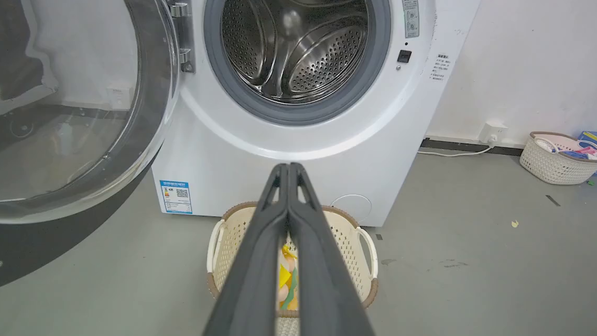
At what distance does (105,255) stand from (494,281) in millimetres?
978

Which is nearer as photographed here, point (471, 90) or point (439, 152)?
point (471, 90)

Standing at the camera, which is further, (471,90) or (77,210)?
(471,90)

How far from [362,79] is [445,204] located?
25.19 inches

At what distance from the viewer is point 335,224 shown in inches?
23.50

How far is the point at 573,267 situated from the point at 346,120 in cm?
83.6

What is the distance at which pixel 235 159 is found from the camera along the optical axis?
577mm

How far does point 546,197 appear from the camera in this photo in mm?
1009

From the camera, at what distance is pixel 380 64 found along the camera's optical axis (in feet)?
1.588

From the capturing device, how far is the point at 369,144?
0.566 meters

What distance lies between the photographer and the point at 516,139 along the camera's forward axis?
1.224 meters

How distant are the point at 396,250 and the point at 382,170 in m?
0.256

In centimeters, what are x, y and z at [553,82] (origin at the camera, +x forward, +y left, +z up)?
(105.7, -111.2, 37.1)

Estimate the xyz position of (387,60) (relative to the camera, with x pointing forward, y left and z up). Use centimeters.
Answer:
(48.1, -17.1, 20.8)

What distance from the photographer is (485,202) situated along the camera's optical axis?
0.939 meters

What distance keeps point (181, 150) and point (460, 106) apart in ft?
3.757

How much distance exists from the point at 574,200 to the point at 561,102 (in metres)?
0.451

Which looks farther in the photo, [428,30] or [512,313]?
[512,313]

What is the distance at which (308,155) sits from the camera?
58.5 cm

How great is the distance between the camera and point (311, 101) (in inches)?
21.39

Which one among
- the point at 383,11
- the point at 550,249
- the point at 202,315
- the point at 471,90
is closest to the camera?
the point at 383,11

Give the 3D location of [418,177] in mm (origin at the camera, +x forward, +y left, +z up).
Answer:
(1020, -473, -38)

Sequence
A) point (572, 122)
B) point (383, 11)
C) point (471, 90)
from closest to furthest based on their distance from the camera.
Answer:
point (383, 11) → point (471, 90) → point (572, 122)
